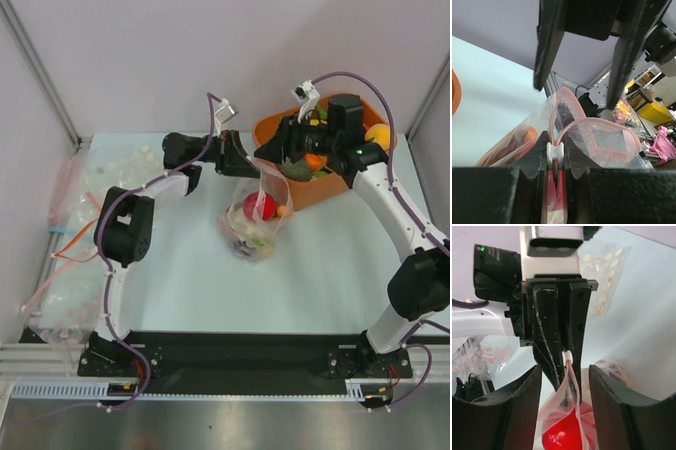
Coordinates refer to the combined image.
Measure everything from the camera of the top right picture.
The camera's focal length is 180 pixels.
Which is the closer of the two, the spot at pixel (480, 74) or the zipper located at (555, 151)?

The zipper located at (555, 151) is closer.

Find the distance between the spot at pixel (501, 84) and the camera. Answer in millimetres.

Close to 556 mm.

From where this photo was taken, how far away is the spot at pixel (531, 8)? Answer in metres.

Somewhere near 0.613 m.

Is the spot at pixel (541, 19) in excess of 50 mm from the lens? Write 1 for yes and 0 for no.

1

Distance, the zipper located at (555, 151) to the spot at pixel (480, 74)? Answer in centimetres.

roughly 49.7 cm

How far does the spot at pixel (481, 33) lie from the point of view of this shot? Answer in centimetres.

62.1 cm from the camera.

